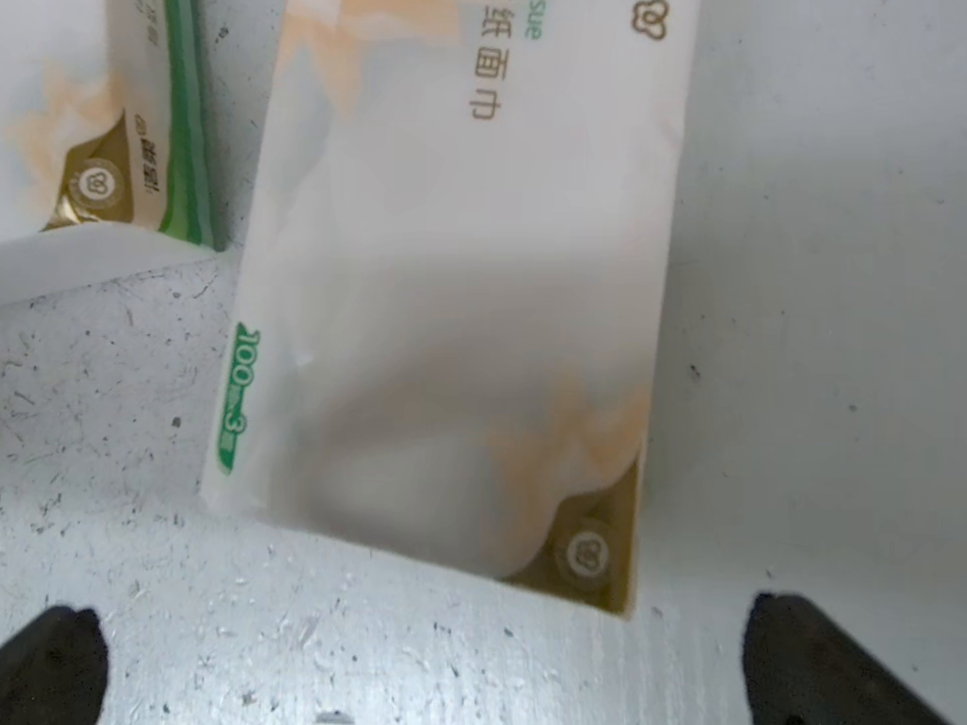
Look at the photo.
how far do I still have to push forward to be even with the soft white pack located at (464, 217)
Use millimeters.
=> Approximately 65 mm.
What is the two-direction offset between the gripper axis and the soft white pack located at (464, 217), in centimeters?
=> 1.1 cm right, 3.5 cm up.
